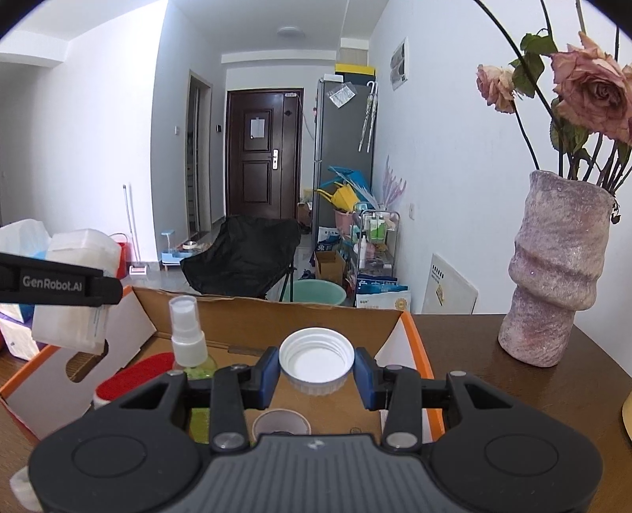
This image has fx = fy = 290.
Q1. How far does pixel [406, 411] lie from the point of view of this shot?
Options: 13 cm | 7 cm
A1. 7 cm

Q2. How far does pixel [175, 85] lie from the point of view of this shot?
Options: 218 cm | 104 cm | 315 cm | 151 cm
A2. 218 cm

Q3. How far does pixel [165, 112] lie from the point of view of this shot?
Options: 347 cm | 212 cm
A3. 212 cm

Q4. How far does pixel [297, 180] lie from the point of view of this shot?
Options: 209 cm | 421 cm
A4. 421 cm

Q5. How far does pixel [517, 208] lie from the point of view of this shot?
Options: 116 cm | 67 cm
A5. 67 cm

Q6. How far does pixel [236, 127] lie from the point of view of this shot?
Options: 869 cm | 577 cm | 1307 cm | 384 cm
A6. 384 cm

